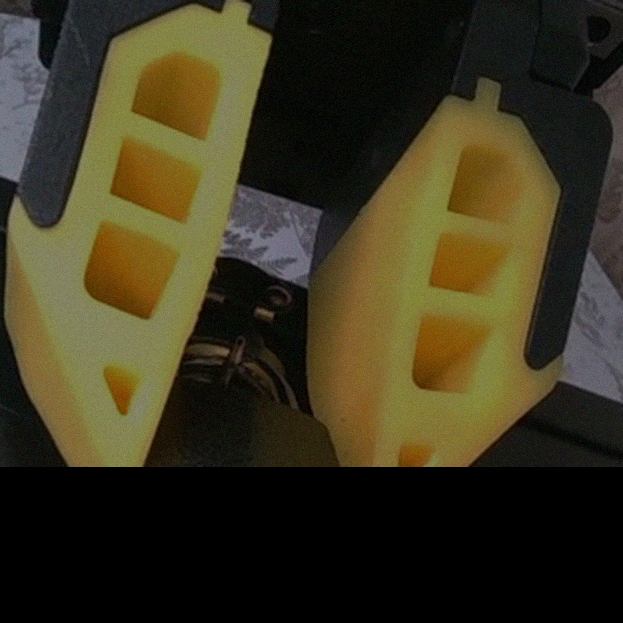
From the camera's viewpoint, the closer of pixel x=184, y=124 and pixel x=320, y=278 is pixel x=184, y=124.
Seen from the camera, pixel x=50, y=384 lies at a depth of 10 cm.
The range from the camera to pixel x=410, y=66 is 14 cm.
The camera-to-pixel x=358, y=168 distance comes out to 15 cm.
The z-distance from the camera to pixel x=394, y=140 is 13 cm.
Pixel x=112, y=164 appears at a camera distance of 10 cm.
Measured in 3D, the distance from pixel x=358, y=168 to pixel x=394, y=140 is 2 cm.
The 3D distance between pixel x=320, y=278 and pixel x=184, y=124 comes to 5 cm.
